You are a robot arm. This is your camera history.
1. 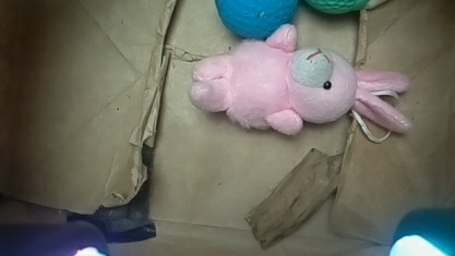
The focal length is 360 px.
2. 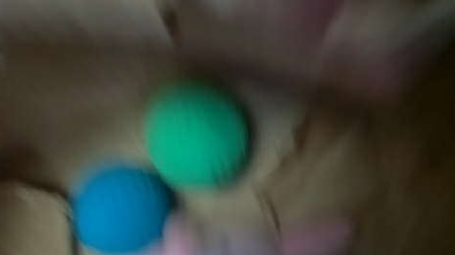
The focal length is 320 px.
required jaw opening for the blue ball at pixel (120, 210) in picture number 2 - 4 cm
